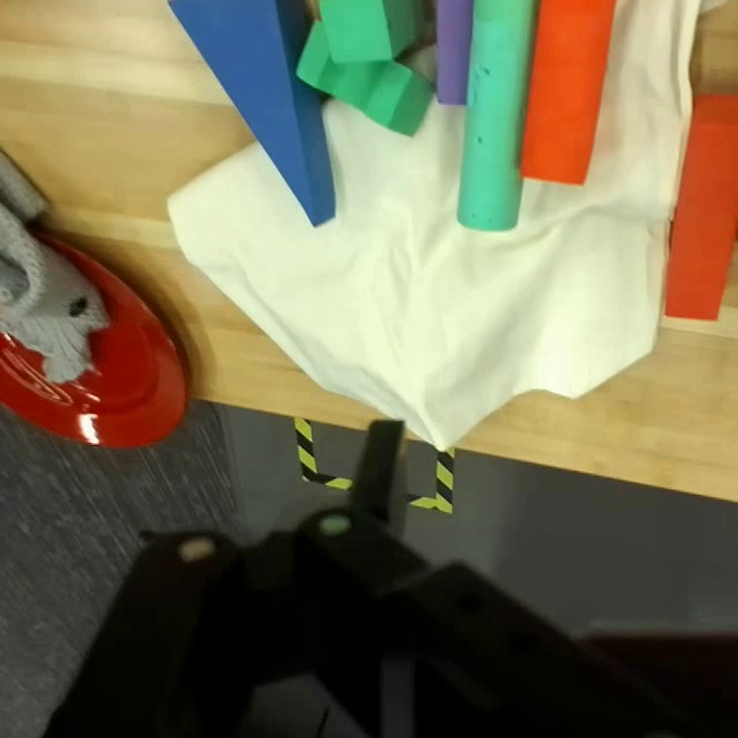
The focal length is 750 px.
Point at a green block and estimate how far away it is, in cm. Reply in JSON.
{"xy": [381, 88], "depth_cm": 44.8}
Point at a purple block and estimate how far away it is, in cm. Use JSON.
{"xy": [450, 83], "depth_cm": 44.5}
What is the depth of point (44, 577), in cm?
327.4
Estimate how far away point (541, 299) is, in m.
0.563
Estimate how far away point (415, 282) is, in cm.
54.6
